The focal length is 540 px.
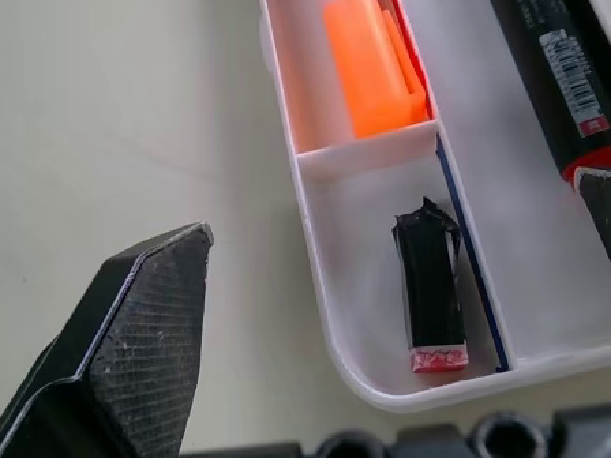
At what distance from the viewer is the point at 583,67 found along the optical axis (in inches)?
4.73

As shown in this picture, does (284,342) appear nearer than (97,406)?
No

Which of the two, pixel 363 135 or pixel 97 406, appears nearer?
pixel 97 406

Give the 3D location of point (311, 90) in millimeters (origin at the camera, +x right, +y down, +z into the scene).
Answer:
(2, -39, 148)

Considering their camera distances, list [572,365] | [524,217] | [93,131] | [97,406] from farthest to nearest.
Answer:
[93,131]
[524,217]
[572,365]
[97,406]

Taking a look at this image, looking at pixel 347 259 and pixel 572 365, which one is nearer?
pixel 572 365

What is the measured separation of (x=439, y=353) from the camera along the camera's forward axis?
0.12 metres

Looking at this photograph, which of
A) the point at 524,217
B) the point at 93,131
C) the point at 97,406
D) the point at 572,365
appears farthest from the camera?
the point at 93,131

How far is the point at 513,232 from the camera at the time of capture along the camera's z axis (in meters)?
0.13

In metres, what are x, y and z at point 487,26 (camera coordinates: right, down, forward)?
(0.053, -0.059, 0.149)

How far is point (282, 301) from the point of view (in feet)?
0.44

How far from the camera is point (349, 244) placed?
5.31 inches

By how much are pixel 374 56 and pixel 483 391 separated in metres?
0.08

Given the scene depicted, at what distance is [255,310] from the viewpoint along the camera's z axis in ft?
0.44

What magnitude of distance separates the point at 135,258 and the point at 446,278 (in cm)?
6.9

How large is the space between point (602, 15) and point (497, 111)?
0.04 metres

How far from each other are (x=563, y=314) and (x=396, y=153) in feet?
0.18

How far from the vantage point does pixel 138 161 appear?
15.3 centimetres

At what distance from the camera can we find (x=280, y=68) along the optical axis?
0.497 feet

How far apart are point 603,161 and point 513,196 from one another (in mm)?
24

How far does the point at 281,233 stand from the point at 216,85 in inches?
1.98

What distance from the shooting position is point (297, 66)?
0.496 feet

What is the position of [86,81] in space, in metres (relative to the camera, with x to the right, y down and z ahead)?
(-0.065, -0.045, 0.163)
